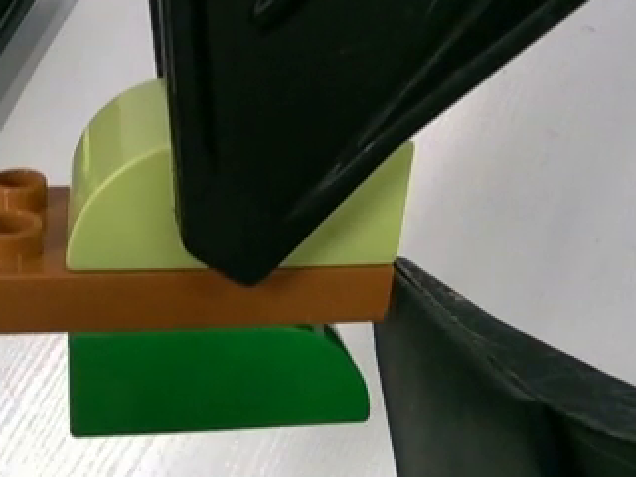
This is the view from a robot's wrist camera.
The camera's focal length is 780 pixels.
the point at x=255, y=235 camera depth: 100 millimeters
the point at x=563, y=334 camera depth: 335 millimeters
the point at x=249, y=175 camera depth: 95 millimeters
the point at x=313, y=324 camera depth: 119 millimeters
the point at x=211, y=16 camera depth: 82 millimeters
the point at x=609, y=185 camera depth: 346 millimeters
